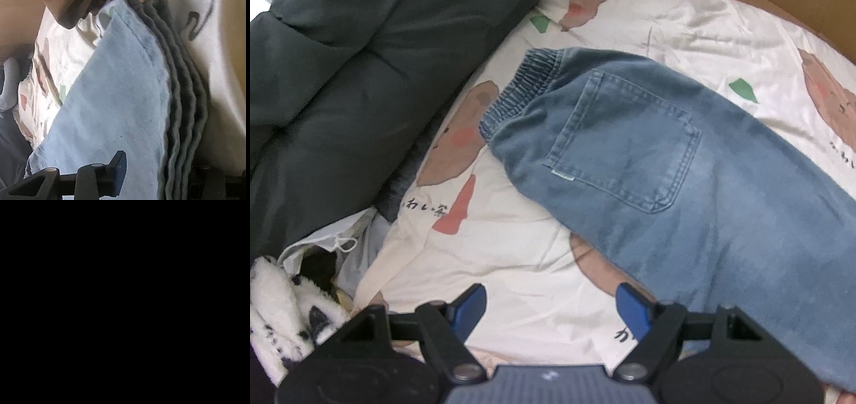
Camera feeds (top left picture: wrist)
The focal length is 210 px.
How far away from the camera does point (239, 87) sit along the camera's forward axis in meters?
0.09

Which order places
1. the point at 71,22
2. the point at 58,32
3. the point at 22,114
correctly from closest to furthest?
1. the point at 71,22
2. the point at 58,32
3. the point at 22,114

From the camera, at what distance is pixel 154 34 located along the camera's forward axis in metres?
0.11

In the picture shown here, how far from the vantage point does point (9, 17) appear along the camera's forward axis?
2.360 feet

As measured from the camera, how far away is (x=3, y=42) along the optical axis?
0.89m

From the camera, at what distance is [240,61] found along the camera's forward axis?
8.6 cm

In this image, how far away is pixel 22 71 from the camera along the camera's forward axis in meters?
0.97

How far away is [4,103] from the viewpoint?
97.7cm

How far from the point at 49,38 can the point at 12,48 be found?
0.51m

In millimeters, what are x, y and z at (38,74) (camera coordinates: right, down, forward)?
(-312, -95, 744)

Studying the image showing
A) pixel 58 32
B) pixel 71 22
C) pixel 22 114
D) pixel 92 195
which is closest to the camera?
pixel 92 195

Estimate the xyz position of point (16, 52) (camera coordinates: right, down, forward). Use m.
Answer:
(-0.552, -0.244, 0.994)

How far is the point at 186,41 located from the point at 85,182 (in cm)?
9.3

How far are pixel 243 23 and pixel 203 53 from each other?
3.0cm

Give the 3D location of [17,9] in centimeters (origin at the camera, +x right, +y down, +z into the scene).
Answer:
(-40.3, -33.6, 68.4)

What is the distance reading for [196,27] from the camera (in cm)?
11.6

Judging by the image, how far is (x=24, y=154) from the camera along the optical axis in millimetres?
1055

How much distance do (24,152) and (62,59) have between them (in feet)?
2.72

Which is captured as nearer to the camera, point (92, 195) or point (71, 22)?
point (92, 195)

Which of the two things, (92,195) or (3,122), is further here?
(3,122)

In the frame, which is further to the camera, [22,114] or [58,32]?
[22,114]

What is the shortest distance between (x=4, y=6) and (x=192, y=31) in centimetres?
77.4

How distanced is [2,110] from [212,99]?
1.14 m
